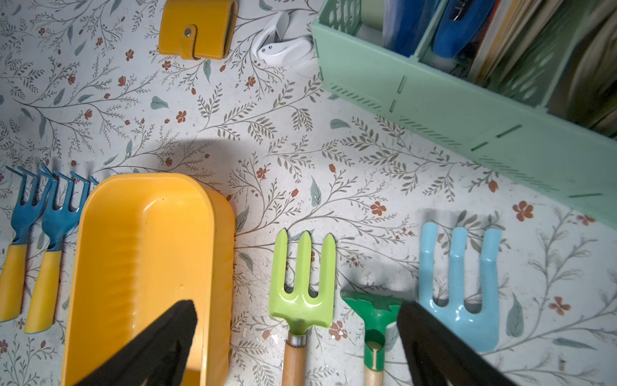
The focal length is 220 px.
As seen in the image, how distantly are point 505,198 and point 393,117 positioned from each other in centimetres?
13.0

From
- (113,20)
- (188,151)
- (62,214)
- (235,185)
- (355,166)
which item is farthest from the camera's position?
(113,20)

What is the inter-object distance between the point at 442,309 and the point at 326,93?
0.805 ft

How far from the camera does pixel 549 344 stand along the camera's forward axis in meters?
0.191

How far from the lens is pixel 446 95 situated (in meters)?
0.160

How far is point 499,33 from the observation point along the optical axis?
16.3cm

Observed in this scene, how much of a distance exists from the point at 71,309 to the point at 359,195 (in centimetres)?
32.4

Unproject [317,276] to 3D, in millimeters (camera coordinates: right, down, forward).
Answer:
(20, 90, 241)

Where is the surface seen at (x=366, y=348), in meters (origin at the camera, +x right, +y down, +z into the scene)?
(0.065, 0.143, 0.209)

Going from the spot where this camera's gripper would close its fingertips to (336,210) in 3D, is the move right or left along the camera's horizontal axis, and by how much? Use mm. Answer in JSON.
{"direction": "right", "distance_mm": 41}

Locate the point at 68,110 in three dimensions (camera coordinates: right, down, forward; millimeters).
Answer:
(-380, -122, 355)

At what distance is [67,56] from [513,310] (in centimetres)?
69.7

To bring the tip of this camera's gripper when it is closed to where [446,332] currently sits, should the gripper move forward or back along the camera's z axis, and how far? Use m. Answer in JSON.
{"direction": "back", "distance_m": 0.023}

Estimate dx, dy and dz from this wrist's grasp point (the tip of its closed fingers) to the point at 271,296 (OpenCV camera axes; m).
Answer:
(-0.032, 0.062, 0.149)

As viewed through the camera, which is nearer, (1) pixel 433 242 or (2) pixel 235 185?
(1) pixel 433 242

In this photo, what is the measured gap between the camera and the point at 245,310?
0.255m

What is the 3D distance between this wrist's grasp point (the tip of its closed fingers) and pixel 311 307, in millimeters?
154

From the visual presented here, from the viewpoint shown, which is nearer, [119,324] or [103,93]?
[119,324]

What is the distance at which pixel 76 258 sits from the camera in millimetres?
231

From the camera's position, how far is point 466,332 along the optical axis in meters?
0.201

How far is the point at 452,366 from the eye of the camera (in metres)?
0.064

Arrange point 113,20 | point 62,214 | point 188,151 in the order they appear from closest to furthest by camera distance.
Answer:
point 188,151 < point 62,214 < point 113,20

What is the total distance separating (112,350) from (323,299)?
10.16 inches

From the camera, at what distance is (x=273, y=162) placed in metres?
0.267

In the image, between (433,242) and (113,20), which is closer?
(433,242)

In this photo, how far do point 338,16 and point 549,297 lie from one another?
307 mm

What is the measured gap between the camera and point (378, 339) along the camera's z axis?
21.3cm
